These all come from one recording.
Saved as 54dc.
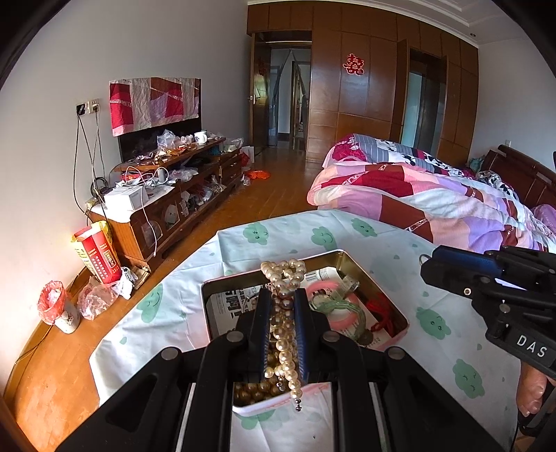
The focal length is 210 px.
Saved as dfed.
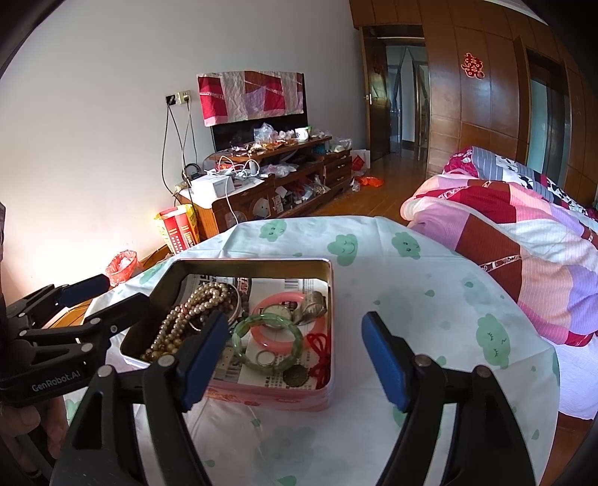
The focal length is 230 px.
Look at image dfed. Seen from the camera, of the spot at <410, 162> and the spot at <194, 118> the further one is the spot at <410, 162>.
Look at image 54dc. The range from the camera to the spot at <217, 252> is 33 centimetres.
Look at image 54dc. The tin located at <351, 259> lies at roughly 28 centimetres from the camera.
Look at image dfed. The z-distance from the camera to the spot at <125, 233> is 117 centimetres.
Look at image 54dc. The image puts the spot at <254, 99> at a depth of 267 centimetres.
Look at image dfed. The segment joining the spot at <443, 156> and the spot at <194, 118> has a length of 275 centimetres.
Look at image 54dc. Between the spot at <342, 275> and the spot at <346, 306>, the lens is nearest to the spot at <346, 306>.
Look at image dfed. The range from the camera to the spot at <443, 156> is 221 centimetres.
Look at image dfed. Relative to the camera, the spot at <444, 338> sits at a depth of 19 centimetres.
